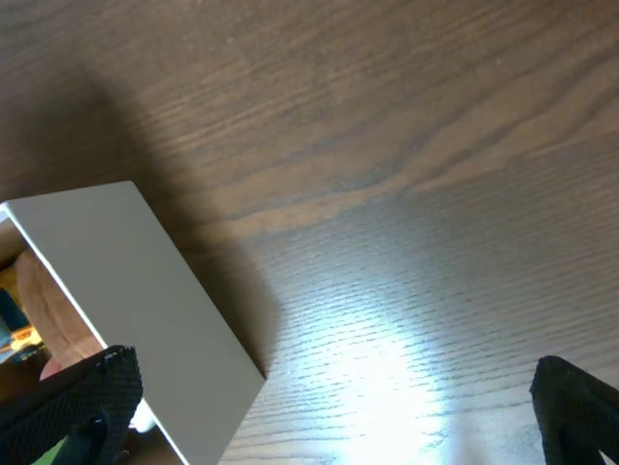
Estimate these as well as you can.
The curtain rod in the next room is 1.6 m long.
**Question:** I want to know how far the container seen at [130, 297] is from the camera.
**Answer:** That's 27.5 centimeters.

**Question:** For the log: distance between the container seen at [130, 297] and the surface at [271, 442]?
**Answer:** My estimate is 16.7 centimeters.

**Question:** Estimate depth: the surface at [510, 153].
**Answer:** Maybe 25.3 centimeters.

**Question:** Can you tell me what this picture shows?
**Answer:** A grey-sided open box holding several colourful items sits on a dark wooden surface, with black gripper fingers at the lower edges and a bright reflection on the wood.

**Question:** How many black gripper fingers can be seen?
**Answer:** Two black gripper fingers can be seen.

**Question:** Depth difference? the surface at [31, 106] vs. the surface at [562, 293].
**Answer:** The surface at [31, 106] is 6.2 centimeters farther back.

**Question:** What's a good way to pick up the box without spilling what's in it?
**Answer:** Keep it upright and level, supporting it from opposite sides or from underneath.

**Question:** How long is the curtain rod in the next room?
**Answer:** 1.6 m

